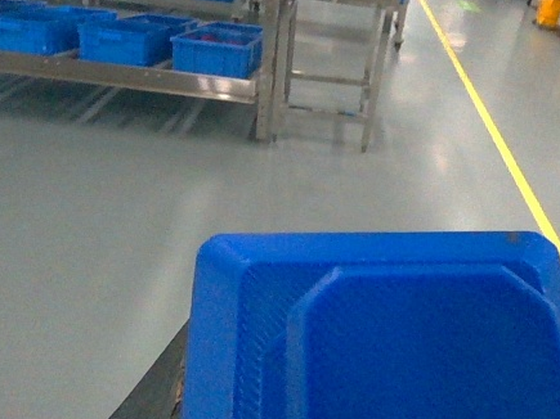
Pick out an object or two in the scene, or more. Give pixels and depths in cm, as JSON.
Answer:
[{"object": "bins", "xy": [214, 49], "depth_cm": 231.5}]

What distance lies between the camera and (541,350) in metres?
0.060

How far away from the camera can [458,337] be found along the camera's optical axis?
6.2 centimetres

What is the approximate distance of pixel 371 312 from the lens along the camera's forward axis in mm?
61

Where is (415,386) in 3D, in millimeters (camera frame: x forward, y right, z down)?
(62, 16, 21)

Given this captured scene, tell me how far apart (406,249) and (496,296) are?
12 mm

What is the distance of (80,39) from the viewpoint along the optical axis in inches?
94.46

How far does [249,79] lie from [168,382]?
2455 mm

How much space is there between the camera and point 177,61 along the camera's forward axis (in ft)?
7.752

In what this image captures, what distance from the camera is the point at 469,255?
0.210 ft

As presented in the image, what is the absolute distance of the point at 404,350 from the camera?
0.203ft

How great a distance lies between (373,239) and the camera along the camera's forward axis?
65 millimetres

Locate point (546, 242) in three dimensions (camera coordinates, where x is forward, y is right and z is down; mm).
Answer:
(67, 36, 4)

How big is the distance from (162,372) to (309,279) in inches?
0.99

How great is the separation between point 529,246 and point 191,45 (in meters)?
2.410
